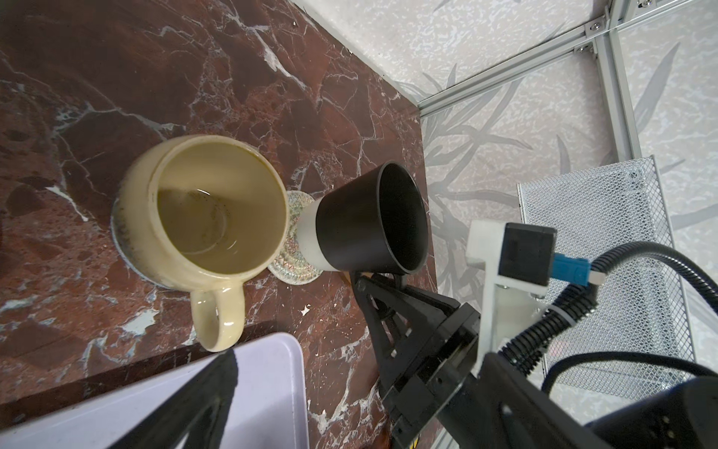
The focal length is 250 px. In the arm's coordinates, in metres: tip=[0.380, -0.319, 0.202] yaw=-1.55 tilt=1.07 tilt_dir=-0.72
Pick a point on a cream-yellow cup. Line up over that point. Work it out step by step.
Cream-yellow cup: pixel (200, 211)
Where the gripper would land: (202, 332)
Gap right in the image ≈ 0.000 m
Gap up in the image ≈ 0.091 m
Image right, in the arm's axes = (cos(yaw), sin(yaw)) = (cos(-1.55), sin(-1.55)) = (0.021, -1.000)
Image up, in the arm's axes = (-sin(yaw), cos(yaw)) = (1.000, 0.021)
Move = gap right · image right + gap up · image up = 0.000 · (0.021, -1.000) + 0.091 · (1.000, 0.021) = (0.091, 0.002) m
Goal = tip + move = (0.380, -0.319) + (0.091, 0.002) = (0.471, -0.317) m
Distance to move = √(0.091² + 0.002²) = 0.091 m
Lined up to begin with (within 0.02 m)? 0.091 ≥ 0.02, so no
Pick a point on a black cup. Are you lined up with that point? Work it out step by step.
Black cup: pixel (362, 229)
Where the gripper would land: (202, 332)
Gap right in the image ≈ 0.066 m
Gap up in the image ≈ 0.068 m
Image right, in the arm's axes = (cos(yaw), sin(yaw)) = (cos(-1.55), sin(-1.55)) = (0.021, -1.000)
Image up, in the arm's axes = (-sin(yaw), cos(yaw)) = (1.000, 0.021)
Move = gap right · image right + gap up · image up = 0.066 · (0.021, -1.000) + 0.068 · (1.000, 0.021) = (0.069, -0.065) m
Goal = tip + move = (0.380, -0.319) + (0.069, -0.065) = (0.449, -0.384) m
Distance to move = √(0.069² + (-0.065)²) = 0.095 m
Lined up (within 0.02 m)? 0.095 ≥ 0.02, so no
